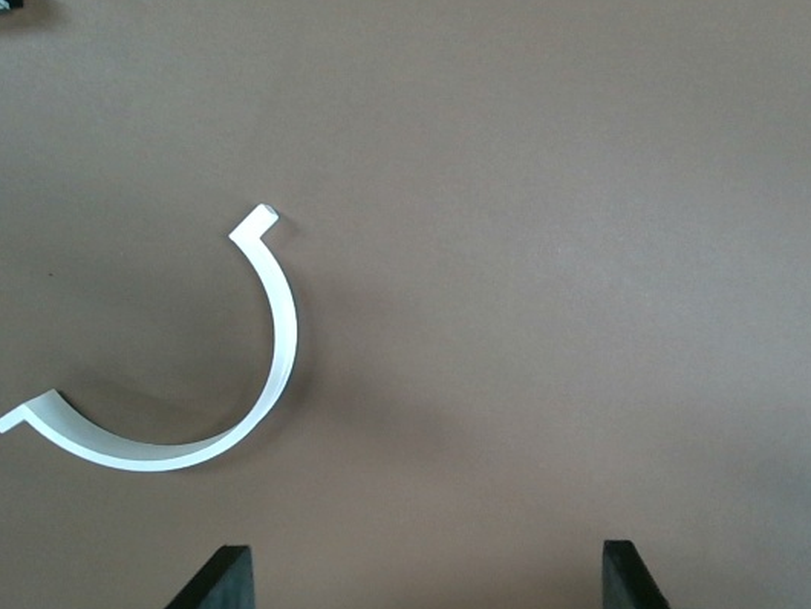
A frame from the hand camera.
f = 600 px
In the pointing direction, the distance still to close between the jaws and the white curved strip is 16.7 centimeters.
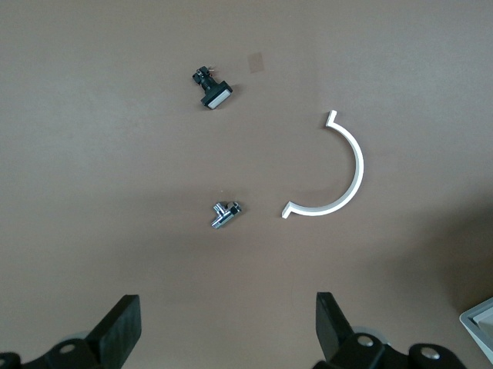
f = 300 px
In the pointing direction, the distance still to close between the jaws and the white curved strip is 33.7 centimeters.
